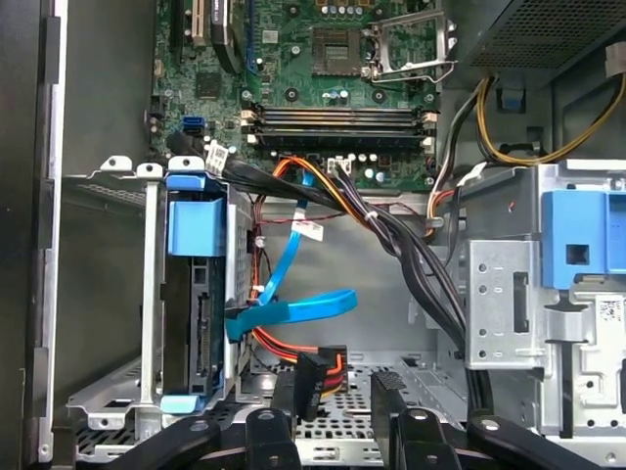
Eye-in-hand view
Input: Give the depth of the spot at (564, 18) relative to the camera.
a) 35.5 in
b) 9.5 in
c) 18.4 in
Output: b
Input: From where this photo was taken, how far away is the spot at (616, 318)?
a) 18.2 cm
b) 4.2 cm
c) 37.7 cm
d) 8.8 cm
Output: a
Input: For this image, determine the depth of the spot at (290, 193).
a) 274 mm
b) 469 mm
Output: a
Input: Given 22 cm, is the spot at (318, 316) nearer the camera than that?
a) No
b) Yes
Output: b
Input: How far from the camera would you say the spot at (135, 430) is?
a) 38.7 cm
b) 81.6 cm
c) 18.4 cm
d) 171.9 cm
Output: c
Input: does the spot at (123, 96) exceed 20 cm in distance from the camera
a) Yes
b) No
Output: a
